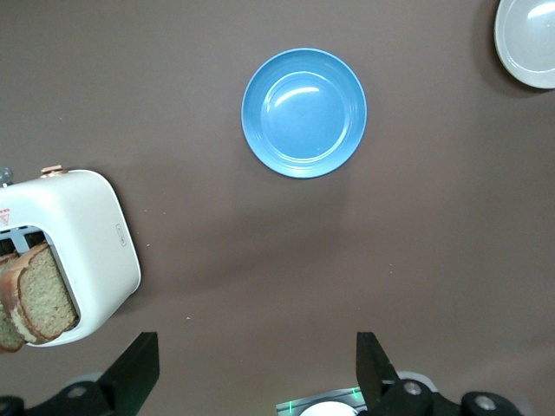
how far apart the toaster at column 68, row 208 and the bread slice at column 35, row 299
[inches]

About 4.6 in.

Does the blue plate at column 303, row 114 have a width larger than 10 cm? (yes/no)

yes

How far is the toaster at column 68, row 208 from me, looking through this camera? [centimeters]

It's roughly 43.7 cm from the lens.

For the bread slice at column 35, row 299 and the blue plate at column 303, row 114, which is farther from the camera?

The blue plate is more distant.

